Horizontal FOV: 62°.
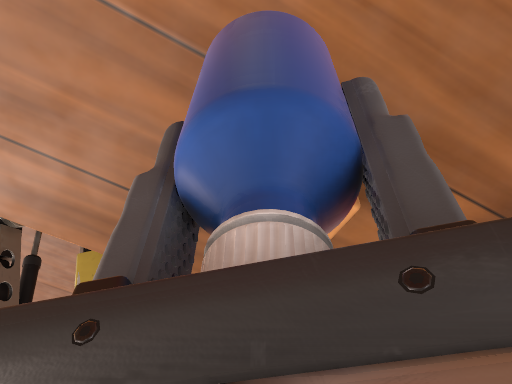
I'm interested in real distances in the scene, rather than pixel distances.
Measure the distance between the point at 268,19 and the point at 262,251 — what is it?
10.1cm

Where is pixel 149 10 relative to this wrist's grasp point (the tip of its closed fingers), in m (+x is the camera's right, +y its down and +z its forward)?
(-0.075, -0.095, 0.127)

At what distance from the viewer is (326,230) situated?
11.1 cm

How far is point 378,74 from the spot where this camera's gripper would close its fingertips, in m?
0.182

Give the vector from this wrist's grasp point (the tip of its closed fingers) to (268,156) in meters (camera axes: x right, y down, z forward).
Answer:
(-0.003, 0.016, -0.055)

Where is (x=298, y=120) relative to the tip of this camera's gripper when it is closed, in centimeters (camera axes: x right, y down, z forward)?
(0.4, 0.7, -5.2)

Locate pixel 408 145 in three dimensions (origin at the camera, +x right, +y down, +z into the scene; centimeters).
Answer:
(3.7, -1.1, 10.3)

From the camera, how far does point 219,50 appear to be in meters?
0.138

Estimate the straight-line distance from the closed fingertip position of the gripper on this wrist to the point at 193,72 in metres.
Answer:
0.172

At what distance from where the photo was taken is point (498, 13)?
10.85 inches

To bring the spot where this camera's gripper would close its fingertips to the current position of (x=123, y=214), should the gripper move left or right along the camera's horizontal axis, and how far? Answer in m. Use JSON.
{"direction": "left", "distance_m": 0.041}

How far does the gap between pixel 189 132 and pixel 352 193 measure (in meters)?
0.044

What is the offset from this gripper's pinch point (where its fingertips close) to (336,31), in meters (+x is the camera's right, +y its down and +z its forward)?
(0.048, -0.083, 0.133)

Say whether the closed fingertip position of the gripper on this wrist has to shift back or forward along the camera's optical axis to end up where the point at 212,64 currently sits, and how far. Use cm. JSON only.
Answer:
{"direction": "back", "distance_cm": 1.9}

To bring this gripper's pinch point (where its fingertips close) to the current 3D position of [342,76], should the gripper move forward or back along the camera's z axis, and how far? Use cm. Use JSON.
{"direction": "forward", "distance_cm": 15.3}

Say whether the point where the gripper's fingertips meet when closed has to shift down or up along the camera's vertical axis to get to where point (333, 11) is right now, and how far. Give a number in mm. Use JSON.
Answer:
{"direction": "up", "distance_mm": 93}

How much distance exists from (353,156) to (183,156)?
0.042m

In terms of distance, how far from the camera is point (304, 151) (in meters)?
0.098

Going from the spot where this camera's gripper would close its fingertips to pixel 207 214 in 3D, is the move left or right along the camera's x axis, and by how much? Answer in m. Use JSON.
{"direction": "left", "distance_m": 0.017}

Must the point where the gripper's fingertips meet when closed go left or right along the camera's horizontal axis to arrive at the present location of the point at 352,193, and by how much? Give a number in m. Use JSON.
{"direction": "right", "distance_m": 0.020}
